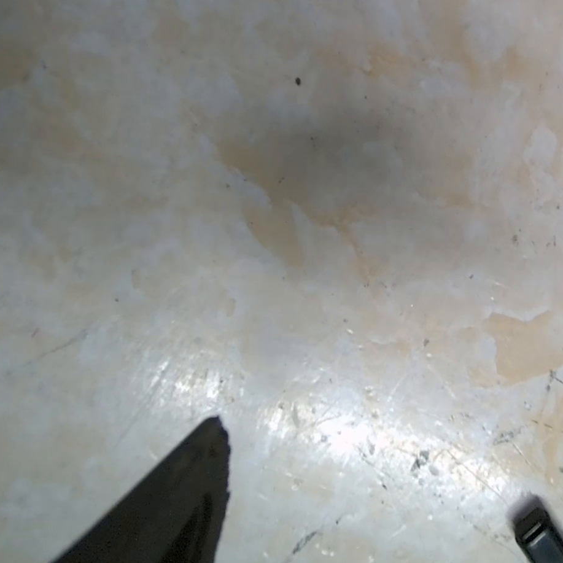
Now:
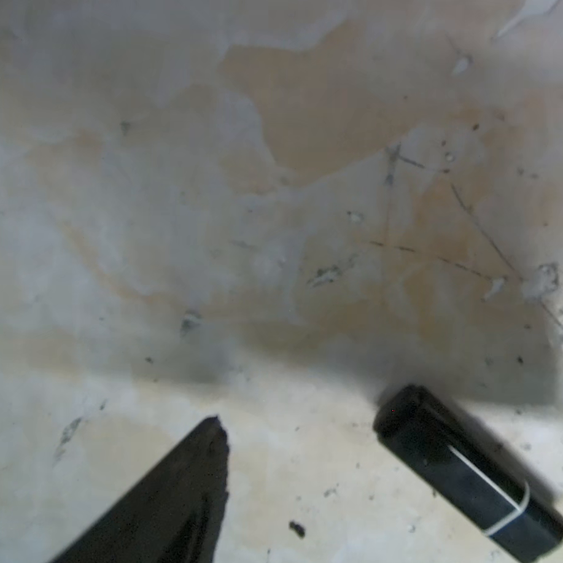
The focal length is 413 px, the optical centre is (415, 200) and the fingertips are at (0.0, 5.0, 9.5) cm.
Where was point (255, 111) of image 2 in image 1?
[494, 345]
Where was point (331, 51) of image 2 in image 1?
[536, 323]
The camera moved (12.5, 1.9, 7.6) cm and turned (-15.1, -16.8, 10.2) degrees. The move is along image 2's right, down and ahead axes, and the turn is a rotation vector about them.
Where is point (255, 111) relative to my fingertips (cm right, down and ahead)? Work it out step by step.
Match in image 1: (494, 345)
Lens distortion: small
Without the rotation = (494, 345) rotated by (15.1, 16.8, -10.2) degrees = (640, 212)
Disparity in x = 640 - 255 = 385 px
Pixels from centre = 640 - 415 = 225 px
Depth = (focal length * move right - pixels from centre * move ahead) / disparity = (413 * 12.5 - 225 * 7.6) / 385 = (5162.5 - 1710) / 385 = 3452.5 / 385 = 9.0 cm
Right of the camera = (x - centre x) * depth / focal length = (255 - 415) * 9.0 / 413 = -3.5 cm
Down from the camera = (y - centre y) * depth / focal length = (111 - 200) * 9.0 / 413 = -1.9 cm
Offset = (right, down, depth) - fingertips = (-3.5, -1.9, 9.0) - (0.0, 5.0, 9.5) = (-3.5, -6.9, -0.5) cm
Would closing now pinch that exact spot? no
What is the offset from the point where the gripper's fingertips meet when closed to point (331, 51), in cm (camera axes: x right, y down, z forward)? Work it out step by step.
Match in image 1: (536, 323)
Lens distortion: small
Without the rotation = (536, 323) rotated by (15.1, 16.8, -10.2) degrees = (690, 183)
Disparity in x = 690 - 331 = 359 px
Pixels from centre = 690 - 415 = 275 px
Depth = (focal length * move right - pixels from centre * move ahead) / disparity = (413 * 12.5 - 275 * 7.6) / 359 = (5162.5 - 2090) / 359 = 3072.5 / 359 = 8.6 cm
Right of the camera ≈ -1.7 cm
Down from the camera ≈ -2.9 cm
Offset = (right, down, depth) - fingertips = (-1.7, -2.9, 8.6) - (0.0, 5.0, 9.5) = (-1.7, -7.9, -0.9) cm
Would closing now pinch that exact spot? no
